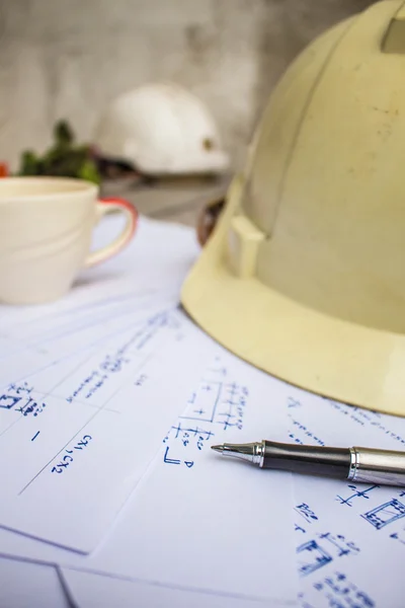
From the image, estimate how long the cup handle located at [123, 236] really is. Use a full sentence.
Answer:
The length of the cup handle located at [123, 236] is about 49 millimetres.
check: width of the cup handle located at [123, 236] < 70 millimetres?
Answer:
Yes.
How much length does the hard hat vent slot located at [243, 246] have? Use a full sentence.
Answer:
The maximum extent of the hard hat vent slot located at [243, 246] is roughly 39 millimetres.
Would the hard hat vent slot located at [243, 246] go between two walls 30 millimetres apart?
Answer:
Yes.
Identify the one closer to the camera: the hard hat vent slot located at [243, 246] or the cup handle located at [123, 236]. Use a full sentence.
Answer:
Of the hard hat vent slot located at [243, 246] and the cup handle located at [123, 236], the lower depth value goes to the hard hat vent slot.
